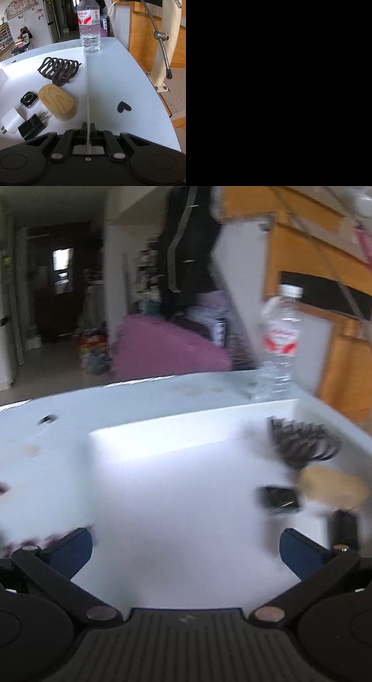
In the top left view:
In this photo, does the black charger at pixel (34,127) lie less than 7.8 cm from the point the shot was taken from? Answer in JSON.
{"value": false}

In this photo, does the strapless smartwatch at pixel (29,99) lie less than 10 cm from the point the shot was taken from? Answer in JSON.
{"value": false}

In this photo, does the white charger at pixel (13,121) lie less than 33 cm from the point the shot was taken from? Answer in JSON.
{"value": true}

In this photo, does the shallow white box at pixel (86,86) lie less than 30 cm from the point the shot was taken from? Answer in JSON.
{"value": true}

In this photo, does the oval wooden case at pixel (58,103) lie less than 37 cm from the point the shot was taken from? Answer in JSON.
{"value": true}

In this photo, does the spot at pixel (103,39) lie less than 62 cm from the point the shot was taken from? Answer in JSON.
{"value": true}

